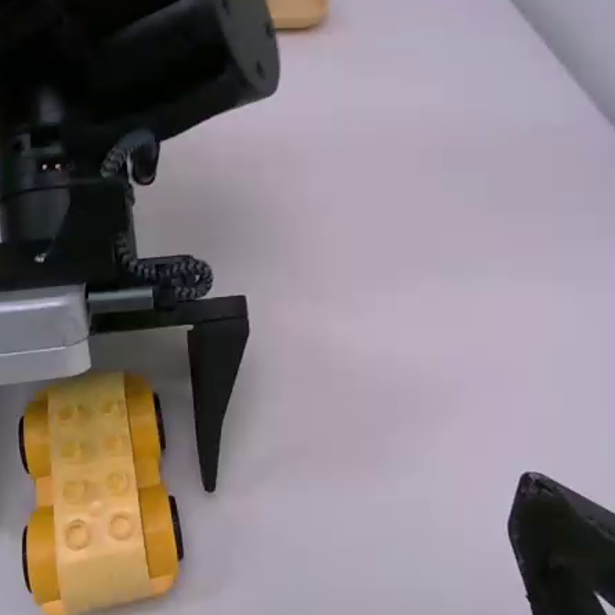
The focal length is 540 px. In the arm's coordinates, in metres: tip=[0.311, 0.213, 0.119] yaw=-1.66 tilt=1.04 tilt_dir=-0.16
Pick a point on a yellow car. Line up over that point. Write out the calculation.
Yellow car: pixel (93, 488)
Where the gripper would land: (205, 600)
Offset right in the image ≈ -0.046 m
Offset up in the image ≈ 0.034 m
Image right, in the arm's axes = (cos(yaw), sin(yaw)) = (cos(-1.66), sin(-1.66)) = (-0.089, -0.996)
Image up, in the arm's axes = (-sin(yaw), cos(yaw)) = (0.996, -0.089)
Move = offset right · image right + offset up · image up = -0.046 · (-0.089, -0.996) + 0.034 · (0.996, -0.089) = (0.038, 0.043) m
Target = tip + move = (0.311, 0.213) + (0.038, 0.043) = (0.349, 0.256) m
Length of the move = √(0.038² + 0.043²) = 0.057 m
Already lined up (within 0.02 m)? 0.057 ≥ 0.02, so no
